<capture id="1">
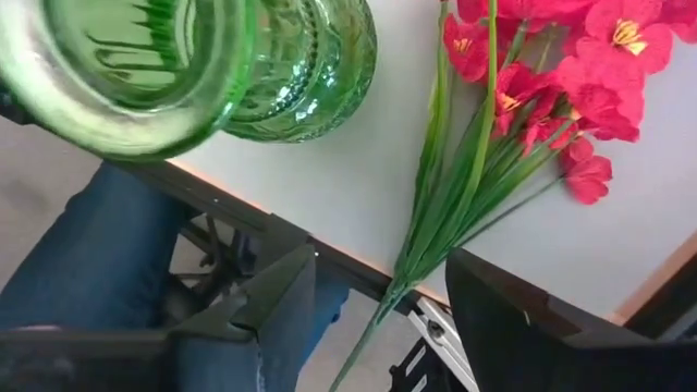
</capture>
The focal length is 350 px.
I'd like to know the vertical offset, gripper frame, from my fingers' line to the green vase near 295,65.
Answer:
up 56 millimetres
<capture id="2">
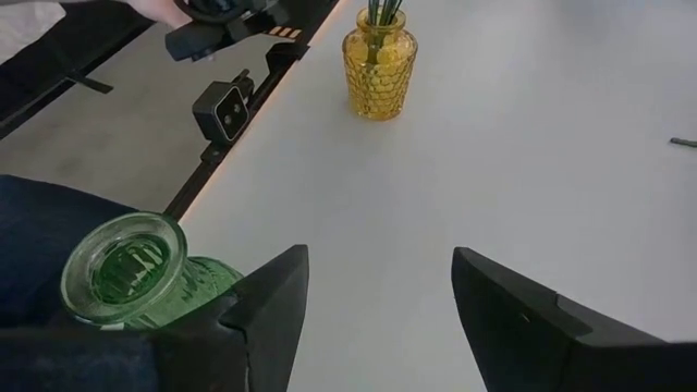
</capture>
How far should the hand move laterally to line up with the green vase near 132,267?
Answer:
left 107 millimetres
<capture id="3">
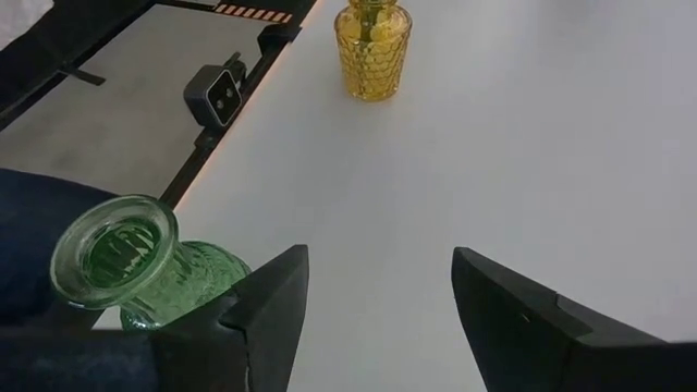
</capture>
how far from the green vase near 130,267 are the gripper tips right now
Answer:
about 110 millimetres
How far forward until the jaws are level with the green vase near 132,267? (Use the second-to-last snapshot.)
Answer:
about 38 millimetres
